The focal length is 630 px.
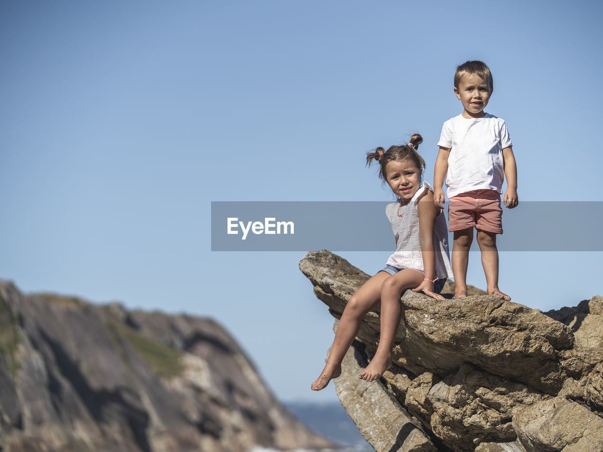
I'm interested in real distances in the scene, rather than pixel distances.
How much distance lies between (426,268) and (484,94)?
6.28 feet

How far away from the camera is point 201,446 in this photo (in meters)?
37.5

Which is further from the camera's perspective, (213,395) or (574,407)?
(213,395)

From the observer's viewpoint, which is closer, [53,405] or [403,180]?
[403,180]

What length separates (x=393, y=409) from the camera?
7489 millimetres

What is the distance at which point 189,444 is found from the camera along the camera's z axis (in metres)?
36.9

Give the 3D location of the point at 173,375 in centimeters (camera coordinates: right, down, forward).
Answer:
(-839, 978, 4138)

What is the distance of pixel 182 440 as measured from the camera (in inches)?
1445

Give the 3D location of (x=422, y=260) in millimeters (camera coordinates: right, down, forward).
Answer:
(1278, 370, 6634)

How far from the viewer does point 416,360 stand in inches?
278

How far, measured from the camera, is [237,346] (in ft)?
164

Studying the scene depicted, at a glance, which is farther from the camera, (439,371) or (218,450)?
(218,450)

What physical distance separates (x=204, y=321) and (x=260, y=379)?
22.1ft

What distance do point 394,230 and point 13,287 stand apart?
30.4 m

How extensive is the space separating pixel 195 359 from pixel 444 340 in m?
39.4

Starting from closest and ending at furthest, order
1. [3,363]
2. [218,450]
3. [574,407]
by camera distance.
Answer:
1. [574,407]
2. [3,363]
3. [218,450]

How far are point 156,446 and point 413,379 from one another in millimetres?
30788

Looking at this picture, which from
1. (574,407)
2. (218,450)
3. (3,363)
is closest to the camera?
(574,407)

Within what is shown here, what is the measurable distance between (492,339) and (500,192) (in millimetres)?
1510

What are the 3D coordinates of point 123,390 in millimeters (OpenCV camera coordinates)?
(-9747, 9055, 34777)

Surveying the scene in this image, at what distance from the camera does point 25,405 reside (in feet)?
89.3

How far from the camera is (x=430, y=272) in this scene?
6.50 metres

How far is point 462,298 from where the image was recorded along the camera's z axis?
6043 millimetres
